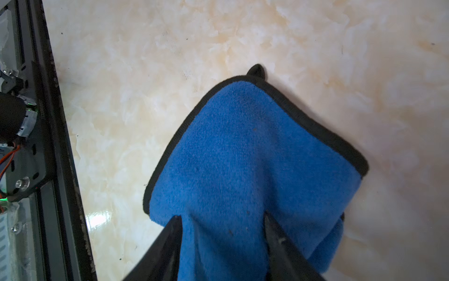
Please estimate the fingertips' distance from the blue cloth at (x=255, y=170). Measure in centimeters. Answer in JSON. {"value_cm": 3.8}
